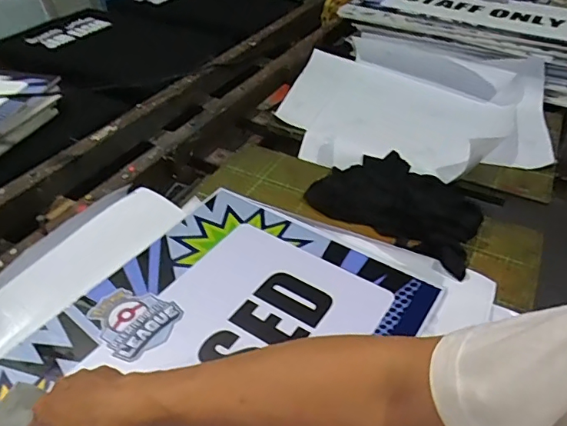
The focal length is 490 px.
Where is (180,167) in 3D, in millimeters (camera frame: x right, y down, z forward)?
(-198, -88, 946)

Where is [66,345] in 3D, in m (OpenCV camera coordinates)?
(-0.283, 0.173, 0.639)

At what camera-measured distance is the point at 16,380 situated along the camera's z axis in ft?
1.955

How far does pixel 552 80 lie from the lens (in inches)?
46.88

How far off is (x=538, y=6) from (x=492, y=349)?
136.0 cm

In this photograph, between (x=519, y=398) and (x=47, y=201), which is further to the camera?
(x=47, y=201)

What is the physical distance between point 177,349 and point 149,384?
0.719 feet

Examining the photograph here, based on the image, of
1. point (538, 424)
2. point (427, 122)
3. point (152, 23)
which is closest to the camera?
point (538, 424)

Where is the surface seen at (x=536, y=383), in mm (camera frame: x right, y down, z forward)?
(140, 94, 271)

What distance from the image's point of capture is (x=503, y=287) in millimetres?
758

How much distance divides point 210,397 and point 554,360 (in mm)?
247

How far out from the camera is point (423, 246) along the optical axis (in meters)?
0.798

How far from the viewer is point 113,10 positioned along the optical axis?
1658 mm

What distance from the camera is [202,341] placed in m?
0.650

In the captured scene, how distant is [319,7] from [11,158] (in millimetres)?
1040

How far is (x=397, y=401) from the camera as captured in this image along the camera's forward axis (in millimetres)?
346

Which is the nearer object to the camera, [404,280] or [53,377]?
[53,377]

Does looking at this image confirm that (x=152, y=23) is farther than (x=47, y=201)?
Yes

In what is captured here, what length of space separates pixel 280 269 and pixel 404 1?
3.035ft

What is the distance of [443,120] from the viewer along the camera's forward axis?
1408mm

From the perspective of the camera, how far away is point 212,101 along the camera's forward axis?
125.5 centimetres

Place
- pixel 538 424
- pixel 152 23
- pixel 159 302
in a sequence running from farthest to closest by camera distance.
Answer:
pixel 152 23
pixel 159 302
pixel 538 424

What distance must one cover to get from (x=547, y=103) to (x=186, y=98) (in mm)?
883
